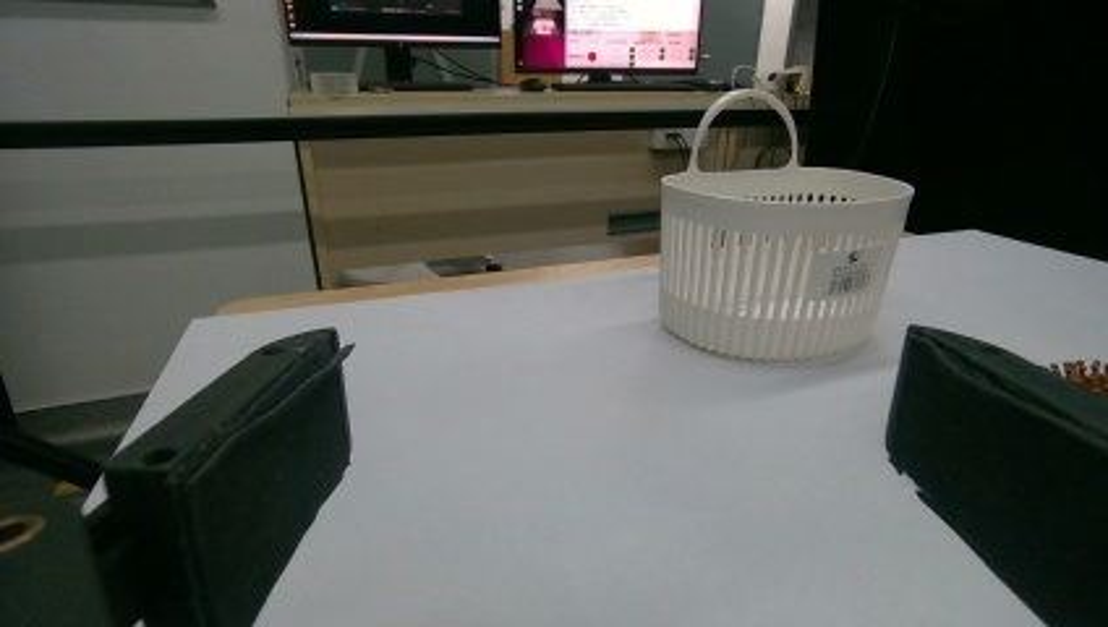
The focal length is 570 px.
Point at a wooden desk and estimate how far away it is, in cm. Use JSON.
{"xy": [497, 171], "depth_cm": 148.1}
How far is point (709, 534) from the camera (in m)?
0.22
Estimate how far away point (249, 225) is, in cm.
131.4
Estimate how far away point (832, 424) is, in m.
0.29
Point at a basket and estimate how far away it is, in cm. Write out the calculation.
Location: (777, 262)
Opposite edges: (663, 192), (892, 265)
Size in the image = sqrt((892 - 663)**2 + (265 - 192)**2) = 240 px
Real size ~ 14.6 cm
Depth = focal length * real size / size in the image = 570 * 14.6 / 240 = 34.7 cm
